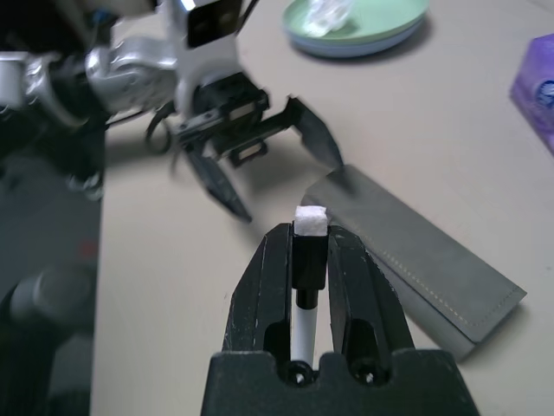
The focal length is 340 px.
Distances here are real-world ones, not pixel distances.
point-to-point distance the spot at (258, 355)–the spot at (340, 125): 318 mm
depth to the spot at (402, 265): 218 mm
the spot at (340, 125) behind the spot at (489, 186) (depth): 73 mm
